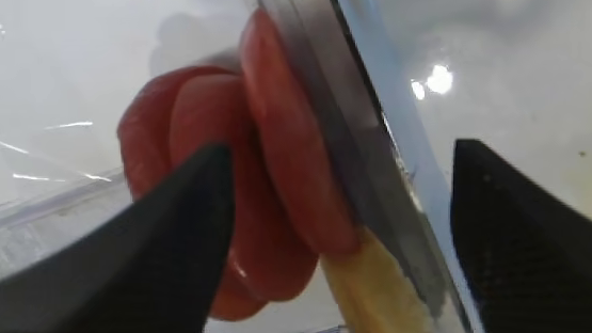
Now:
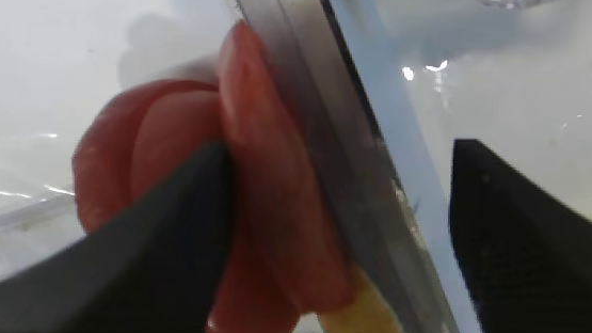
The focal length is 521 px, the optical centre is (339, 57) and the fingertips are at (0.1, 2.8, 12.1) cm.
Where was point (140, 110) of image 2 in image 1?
[175, 87]
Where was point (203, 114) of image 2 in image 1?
[229, 88]
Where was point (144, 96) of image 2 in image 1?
[176, 78]
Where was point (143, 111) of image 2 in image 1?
[177, 88]
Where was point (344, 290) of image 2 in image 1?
[351, 241]
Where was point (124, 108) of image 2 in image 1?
[159, 87]
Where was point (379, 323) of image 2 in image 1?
[382, 268]
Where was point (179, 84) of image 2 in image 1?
[206, 69]
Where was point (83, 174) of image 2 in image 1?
[130, 138]
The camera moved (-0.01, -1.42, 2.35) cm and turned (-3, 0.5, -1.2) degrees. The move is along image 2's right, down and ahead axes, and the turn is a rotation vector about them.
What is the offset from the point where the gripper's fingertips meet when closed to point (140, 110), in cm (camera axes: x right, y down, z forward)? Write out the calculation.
In image 1: (175, 87)
Lens distortion: small
Corrected for the turn = (175, 87) rotated by (3, -0.5, 1.2) degrees = (170, 56)
Shift in y = 56 − 110 = -54 px
Pixels from centre = 56 − 57 = -1 px
Depth = (focal length × move down − pixels from centre × move ahead) / shift = (521 × (-1.42) − (-1) × 2.35) / (-54) = (-739.82 − (-2.35)) / (-54) = -737.47 / (-54) = 13.7 cm
Right of the camera = (x − centre x) × depth / focal length = (140 − 339) × 13.7 / 521 = -5.2 cm
Down from the camera = (y − centre y) × depth / focal length = (110 − 57) × 13.7 / 521 = 1.4 cm
From the fingertips = (right, down, depth) − fingertips = (-5.2, 1.4, 13.7) − (0.1, 2.8, 12.1) = (-5.3, -1.4, 1.6) cm
Between the fingers? no
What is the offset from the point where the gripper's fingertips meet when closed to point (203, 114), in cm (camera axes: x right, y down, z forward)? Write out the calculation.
In image 1: (229, 88)
Lens distortion: small
Corrected for the turn = (229, 88) rotated by (3, -0.5, 1.2) degrees = (224, 58)
Shift in y = 58 − 114 = -56 px
Pixels from centre = 58 − 57 = 1 px
Depth = (focal length × move down − pixels from centre × move ahead) / shift = (521 × (-1.42) − 1 × 2.35) / (-56) = (-739.82 − 2.35) / (-56) = -742.17 / (-56) = 13.3 cm
Right of the camera = (x − centre x) × depth / focal length = (203 − 339) × 13.3 / 521 = -3.5 cm
Down from the camera = (y − centre y) × depth / focal length = (114 − 57) × 13.3 / 521 = 1.5 cm
From the fingertips = (right, down, depth) − fingertips = (-3.5, 1.5, 13.3) − (0.1, 2.8, 12.1) = (-3.6, -1.3, 1.2) cm
Between the fingers? no
